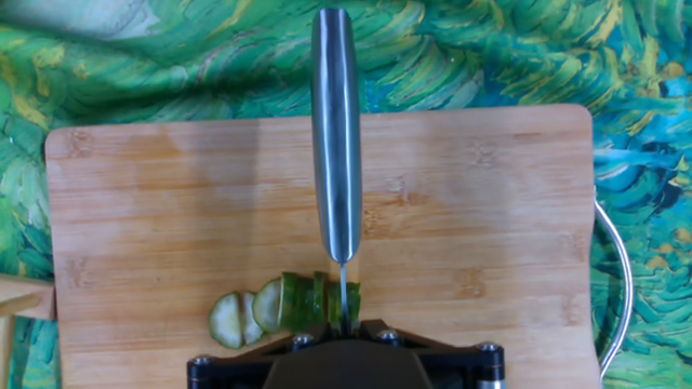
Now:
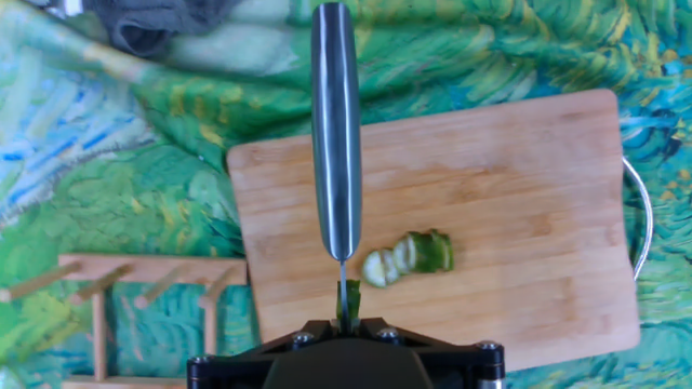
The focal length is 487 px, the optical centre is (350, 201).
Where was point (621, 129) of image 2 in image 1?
[596, 162]
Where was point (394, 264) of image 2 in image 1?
[254, 316]
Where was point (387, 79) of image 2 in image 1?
[270, 57]
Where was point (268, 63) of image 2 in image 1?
[120, 24]
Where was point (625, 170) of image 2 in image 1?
[598, 219]
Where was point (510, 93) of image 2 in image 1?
[448, 99]
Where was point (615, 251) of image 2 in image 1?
[576, 333]
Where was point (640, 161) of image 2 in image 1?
[622, 211]
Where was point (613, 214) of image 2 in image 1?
[576, 280]
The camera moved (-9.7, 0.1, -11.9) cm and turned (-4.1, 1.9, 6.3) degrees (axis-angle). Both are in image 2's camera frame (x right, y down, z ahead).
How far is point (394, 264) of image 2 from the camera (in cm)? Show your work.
Same point in image 1: (254, 316)
Lens distortion: small
With the camera's turn undone = (254, 316) rotated by (4.1, -1.9, -6.3) degrees = (250, 291)
Disparity in x = 250 - 394 = -144 px
Pixels from centre = 250 - 350 = -100 px
Depth = (focal length * move right - pixels from centre * move ahead) / disparity = (487 * (-9.7) - (-100) * (-11.9)) / (-144) = (-4723.9 - 1190) / (-144) = -5913.9 / (-144) = 41.1 cm
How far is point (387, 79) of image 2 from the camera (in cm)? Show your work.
Same point in image 1: (270, 57)
Lens distortion: small
With the camera's turn undone = (270, 57) rotated by (4.1, -1.9, -6.3) degrees = (233, 28)
Disparity in x = 233 - 387 = -154 px
Pixels from centre = 233 - 350 = -117 px
Depth = (focal length * move right - pixels from centre * move ahead) / disparity = (487 * (-9.7) - (-117) * (-11.9)) / (-154) = (-4723.9 - 1392.3) / (-154) = -6116.2 / (-154) = 39.7 cm
